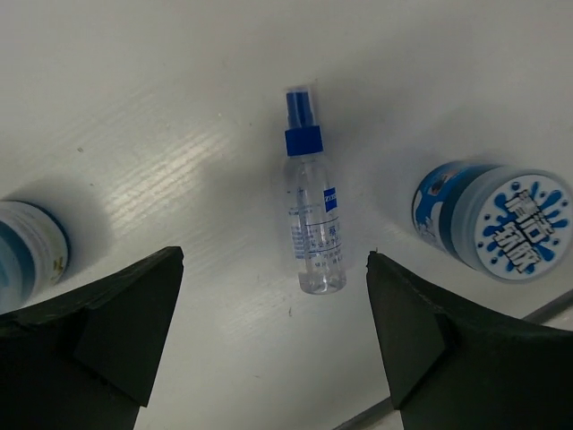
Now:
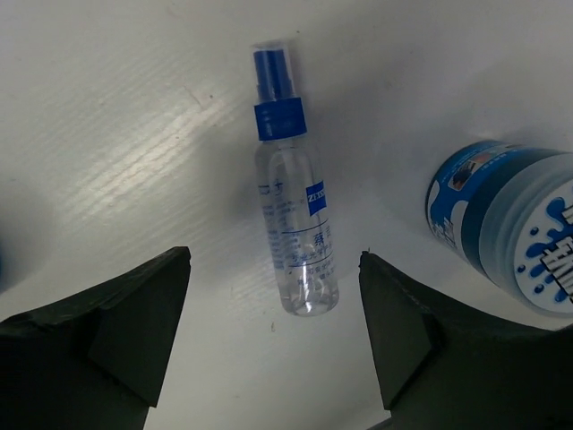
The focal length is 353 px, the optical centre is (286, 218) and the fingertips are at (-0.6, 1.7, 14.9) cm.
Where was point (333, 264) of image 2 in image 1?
[342, 253]
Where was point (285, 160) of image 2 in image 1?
[306, 171]
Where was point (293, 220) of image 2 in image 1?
[311, 218]
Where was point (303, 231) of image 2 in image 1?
[321, 224]
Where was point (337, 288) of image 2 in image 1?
[344, 276]
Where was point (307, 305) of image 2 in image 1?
[322, 287]
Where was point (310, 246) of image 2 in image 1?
[325, 236]
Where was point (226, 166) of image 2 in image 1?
[259, 177]
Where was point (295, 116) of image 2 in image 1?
[315, 138]
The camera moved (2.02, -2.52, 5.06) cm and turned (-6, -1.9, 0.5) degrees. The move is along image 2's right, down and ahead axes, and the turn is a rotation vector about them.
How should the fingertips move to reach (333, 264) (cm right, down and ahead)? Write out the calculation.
Match in image 1: (342, 253)
Lens distortion: small
Corrected for the turn = (342, 253) rotated by (6, 1.9, -0.5) degrees = (354, 215)
Disparity in y = 215 − 264 = -49 px
Pixels from centre = 215 − 218 = -3 px
Depth = (focal length × move down − pixels from centre × move ahead) ÷ disparity = (353 × (-2.52) − (-3) × 5.06) ÷ (-49) = (-889.56 − (-15.18)) ÷ (-49) = -874.38 ÷ (-49) = 17.8 cm
Right of the camera = (x − centre x) × depth ÷ focal length = (333 − 286) × 17.8 ÷ 353 = 2.4 cm
Down from the camera = (y − centre y) × depth ÷ focal length = (264 − 218) × 17.8 ÷ 353 = 2.3 cm
Offset = (right, down, depth) − fingertips = (2.4, 2.3, 17.8) − (-0.6, 1.7, 14.9) = (3.0, 0.6, 2.9) cm
Between the fingers? no
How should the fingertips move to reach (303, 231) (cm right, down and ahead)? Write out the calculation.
Match in image 1: (321, 224)
Lens distortion: small
Corrected for the turn = (321, 224) rotated by (6, 1.9, -0.5) degrees = (333, 187)
Disparity in y = 187 − 231 = -44 px
Pixels from centre = 187 − 218 = -31 px
Depth = (focal length × move down − pixels from centre × move ahead) ÷ disparity = (353 × (-2.52) − (-31) × 5.06) ÷ (-44) = (-889.56 − (-156.86)) ÷ (-44) = -732.7 ÷ (-44) = 16.7 cm
Right of the camera = (x − centre x) × depth ÷ focal length = (303 − 286) × 16.7 ÷ 353 = 0.8 cm
Down from the camera = (y − centre y) × depth ÷ focal length = (231 − 218) × 16.7 ÷ 353 = 0.6 cm
Offset = (right, down, depth) − fingertips = (0.8, 0.6, 16.7) − (-0.6, 1.7, 14.9) = (1.4, -1.1, 1.8) cm
Between the fingers? no
